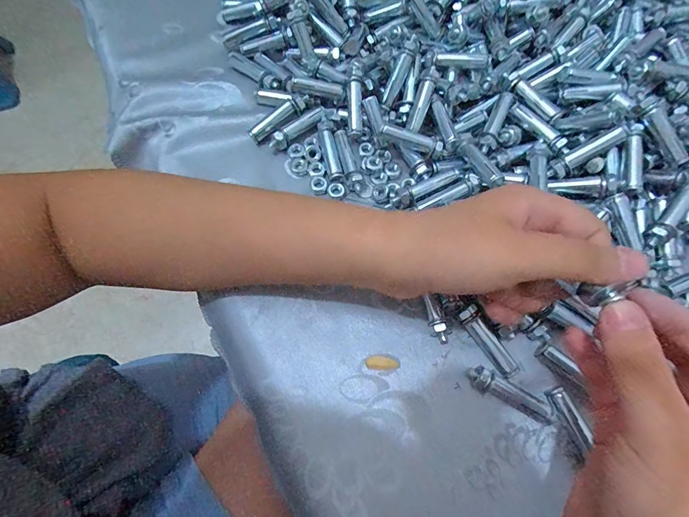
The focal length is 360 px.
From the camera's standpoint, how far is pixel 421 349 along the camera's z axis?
23.7 cm

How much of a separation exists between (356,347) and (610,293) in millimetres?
143

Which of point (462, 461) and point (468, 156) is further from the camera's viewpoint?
point (468, 156)

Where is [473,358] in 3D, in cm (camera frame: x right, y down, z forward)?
(8.6, 6.6, 23.6)

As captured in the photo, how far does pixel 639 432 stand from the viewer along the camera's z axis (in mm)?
130

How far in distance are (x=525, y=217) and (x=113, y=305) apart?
1.083 metres

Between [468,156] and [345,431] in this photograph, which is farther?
[468,156]

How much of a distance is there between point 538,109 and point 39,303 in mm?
375

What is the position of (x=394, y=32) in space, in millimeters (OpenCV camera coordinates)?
(42, -190, 299)

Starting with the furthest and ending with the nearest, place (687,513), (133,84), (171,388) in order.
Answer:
(171,388), (133,84), (687,513)

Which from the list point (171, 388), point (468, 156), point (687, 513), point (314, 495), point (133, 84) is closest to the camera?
point (687, 513)

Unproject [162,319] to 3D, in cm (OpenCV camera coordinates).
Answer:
(-50.9, 17.2, 99.6)

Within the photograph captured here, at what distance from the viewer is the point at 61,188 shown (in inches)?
8.67

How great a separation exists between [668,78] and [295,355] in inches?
13.62

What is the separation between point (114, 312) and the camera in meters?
0.972

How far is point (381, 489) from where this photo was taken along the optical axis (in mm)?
208

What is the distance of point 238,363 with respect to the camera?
24.5 centimetres

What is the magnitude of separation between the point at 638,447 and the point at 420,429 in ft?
0.378

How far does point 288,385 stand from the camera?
0.754 feet

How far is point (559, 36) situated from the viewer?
0.995 ft

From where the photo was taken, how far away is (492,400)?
9.01 inches

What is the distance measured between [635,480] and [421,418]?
0.113 meters

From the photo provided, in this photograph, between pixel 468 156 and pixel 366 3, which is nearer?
pixel 468 156
